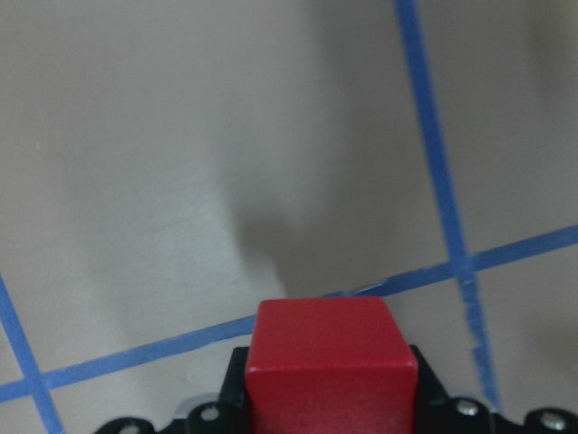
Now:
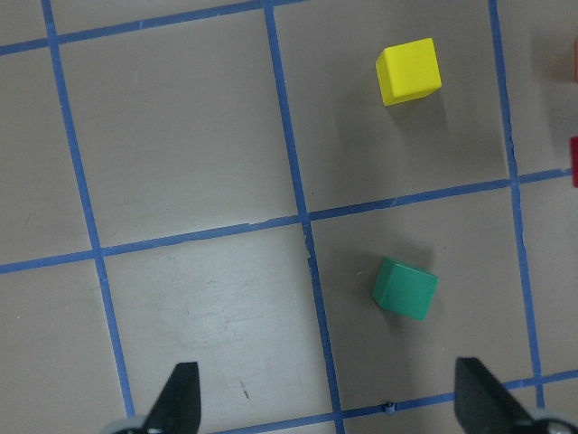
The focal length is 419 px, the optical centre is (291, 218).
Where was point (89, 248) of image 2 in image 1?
[19, 377]
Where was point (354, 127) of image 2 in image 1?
[562, 55]
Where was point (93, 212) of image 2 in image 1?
[13, 303]
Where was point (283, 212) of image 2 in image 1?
[415, 261]
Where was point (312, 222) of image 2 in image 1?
[478, 275]
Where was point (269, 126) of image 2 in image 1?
[371, 74]
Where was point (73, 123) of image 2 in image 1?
out of view
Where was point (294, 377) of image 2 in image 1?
out of view
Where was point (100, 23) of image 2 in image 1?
out of view
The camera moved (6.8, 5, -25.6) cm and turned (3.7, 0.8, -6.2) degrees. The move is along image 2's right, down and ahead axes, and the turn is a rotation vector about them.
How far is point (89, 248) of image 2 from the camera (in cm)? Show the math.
Match in image 1: (19, 377)
Lens distortion: small
Corrected for the turn = (19, 377) rotated by (-3.7, -0.8, 6.2) degrees = (-14, 378)
Disparity in y = 378 - 248 = 130 px
Pixels from centre = 378 - 218 = 160 px
Depth = (focal length × move down - pixels from centre × move ahead) / disparity = (419 × 5 - 160 × (-25.6)) / 130 = (2095 - (-4096)) / 130 = 6191 / 130 = 47.6 cm
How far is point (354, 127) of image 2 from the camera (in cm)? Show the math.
Match in image 1: (562, 55)
Lens distortion: small
Corrected for the turn = (562, 55) rotated by (-3.7, -0.8, 6.2) degrees = (562, 115)
Disparity in x = 562 - 354 = 208 px
Pixels from centre = 562 - 291 = 271 px
Depth = (focal length × move right - pixels from centre × move ahead) / disparity = (419 × 6.8 - 271 × (-25.6)) / 208 = (2849.2 - (-6937.6)) / 208 = 9786.8 / 208 = 47.1 cm
